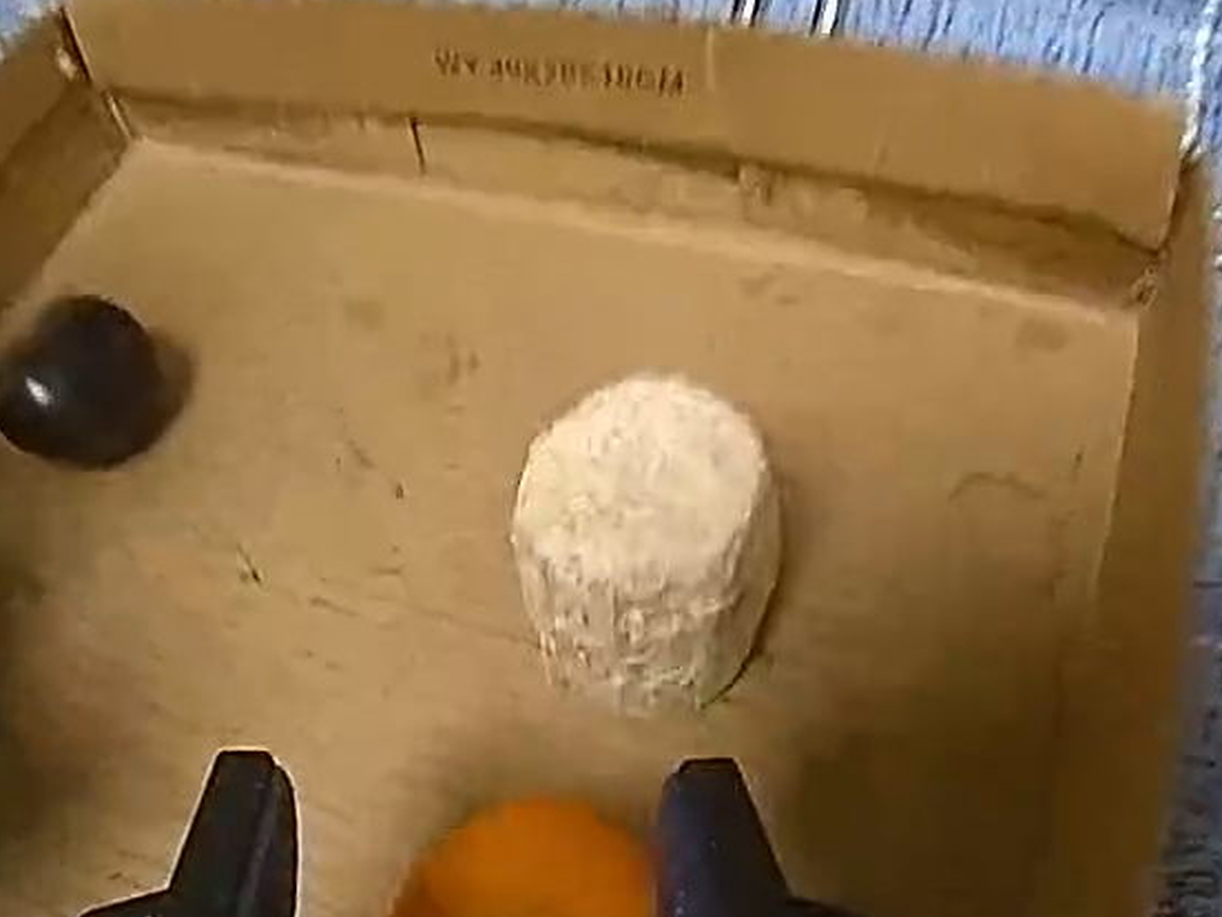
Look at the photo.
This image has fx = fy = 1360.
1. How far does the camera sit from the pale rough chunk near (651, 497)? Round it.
15 cm
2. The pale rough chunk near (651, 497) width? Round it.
3 cm
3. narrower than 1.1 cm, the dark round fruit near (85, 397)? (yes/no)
no
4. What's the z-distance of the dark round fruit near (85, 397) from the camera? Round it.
20 cm
